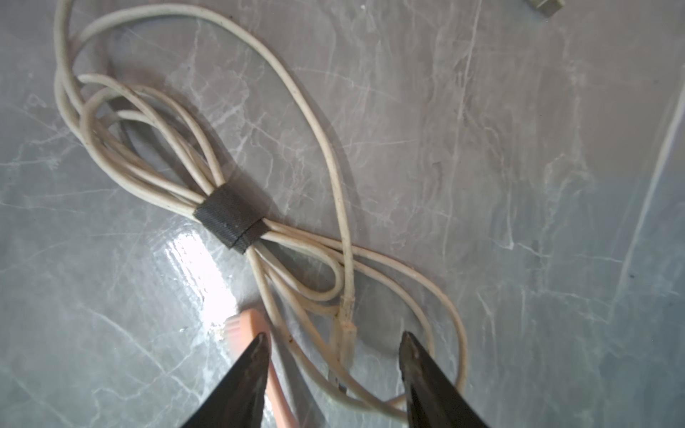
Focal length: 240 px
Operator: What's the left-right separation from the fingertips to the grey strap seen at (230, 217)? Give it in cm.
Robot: Should be 4.5 cm left.
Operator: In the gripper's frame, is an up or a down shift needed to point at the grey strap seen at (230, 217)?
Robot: For pointing at the grey strap seen at (230, 217), the required vertical shift in the gripper frame is up.
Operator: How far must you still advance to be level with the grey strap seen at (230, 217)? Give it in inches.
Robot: The grey strap seen at (230, 217) is 1.0 in ahead.
